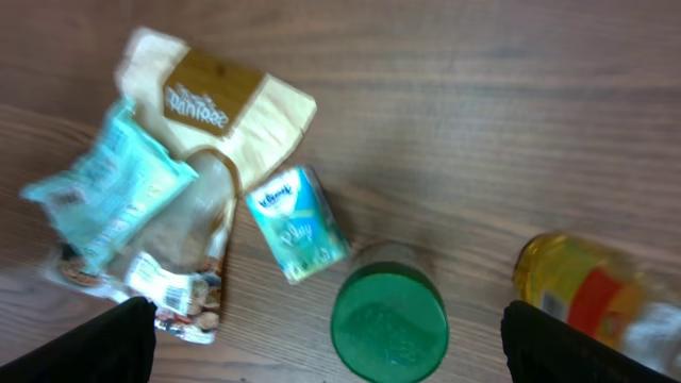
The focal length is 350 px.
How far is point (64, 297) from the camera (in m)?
0.324
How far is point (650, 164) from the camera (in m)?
0.239
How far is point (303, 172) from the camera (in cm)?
25.4
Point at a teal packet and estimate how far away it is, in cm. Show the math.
Pixel: (287, 203)
Edge pixels: (274, 178), (322, 268)
Apparent size = √((322 - 274)² + (268 - 178)²) = 102 px
Actual size ≈ 7.5 cm
Depth = focal length × actual size / apparent size = 350 × 7.5 / 102 = 25.7 cm
